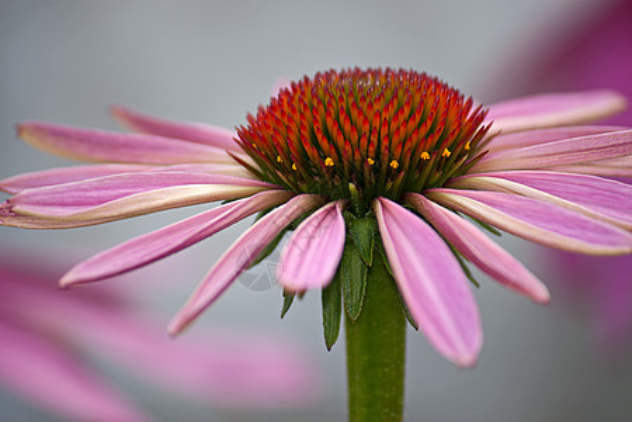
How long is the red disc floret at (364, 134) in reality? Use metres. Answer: 0.034
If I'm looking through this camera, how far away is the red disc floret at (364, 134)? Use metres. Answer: 0.163
